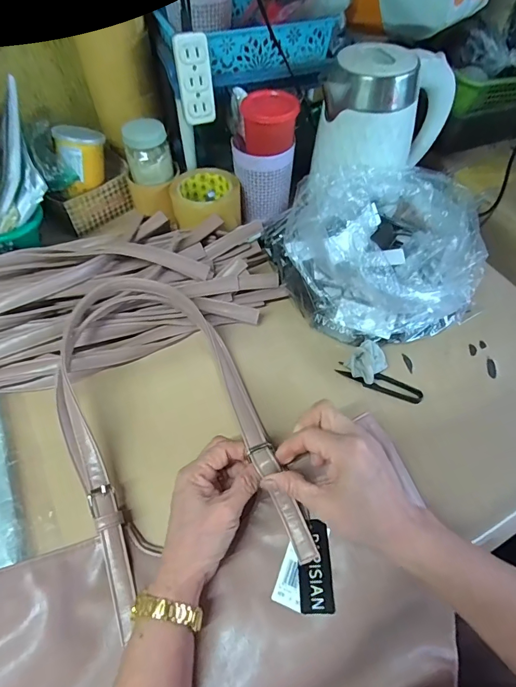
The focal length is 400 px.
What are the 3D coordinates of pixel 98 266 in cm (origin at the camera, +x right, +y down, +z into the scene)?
(-20.5, -9.9, 51.5)

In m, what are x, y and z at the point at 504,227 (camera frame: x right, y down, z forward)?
(0.438, -0.207, 0.713)

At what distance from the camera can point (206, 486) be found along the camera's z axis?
0.34 meters

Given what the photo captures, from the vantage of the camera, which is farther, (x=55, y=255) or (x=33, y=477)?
(x=55, y=255)

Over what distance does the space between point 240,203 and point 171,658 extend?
1.820 feet

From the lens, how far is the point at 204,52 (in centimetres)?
50.4

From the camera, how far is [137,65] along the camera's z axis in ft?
1.89

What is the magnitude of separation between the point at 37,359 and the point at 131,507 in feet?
0.68

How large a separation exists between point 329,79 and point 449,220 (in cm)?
24.3

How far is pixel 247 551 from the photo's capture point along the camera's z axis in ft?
1.20

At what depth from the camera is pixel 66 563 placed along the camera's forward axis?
0.34 m

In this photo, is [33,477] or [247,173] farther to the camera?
[247,173]

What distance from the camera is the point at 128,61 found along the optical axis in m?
0.57

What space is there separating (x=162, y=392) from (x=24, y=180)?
319 mm

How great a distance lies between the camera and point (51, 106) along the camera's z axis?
0.64 metres

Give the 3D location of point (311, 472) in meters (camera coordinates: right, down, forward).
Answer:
(0.049, 0.118, 0.367)

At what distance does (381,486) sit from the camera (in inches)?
12.06

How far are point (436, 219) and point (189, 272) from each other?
0.34 meters

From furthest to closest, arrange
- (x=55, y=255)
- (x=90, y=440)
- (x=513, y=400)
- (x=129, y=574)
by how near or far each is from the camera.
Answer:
(x=55, y=255) > (x=513, y=400) > (x=90, y=440) > (x=129, y=574)

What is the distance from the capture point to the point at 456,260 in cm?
49.9

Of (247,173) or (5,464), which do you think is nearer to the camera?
(5,464)

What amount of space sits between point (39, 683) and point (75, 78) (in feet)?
2.49

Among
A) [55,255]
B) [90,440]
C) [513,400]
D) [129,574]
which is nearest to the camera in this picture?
[129,574]
